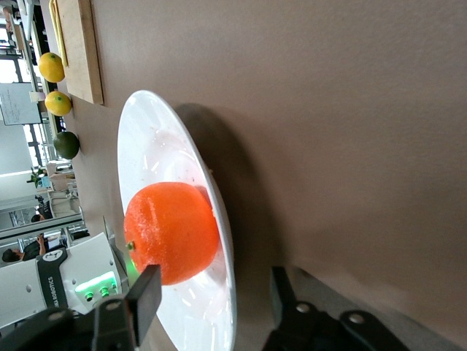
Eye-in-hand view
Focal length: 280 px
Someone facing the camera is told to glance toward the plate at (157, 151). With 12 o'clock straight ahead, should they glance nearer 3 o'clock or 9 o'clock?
3 o'clock
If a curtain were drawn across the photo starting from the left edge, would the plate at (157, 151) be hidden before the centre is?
yes
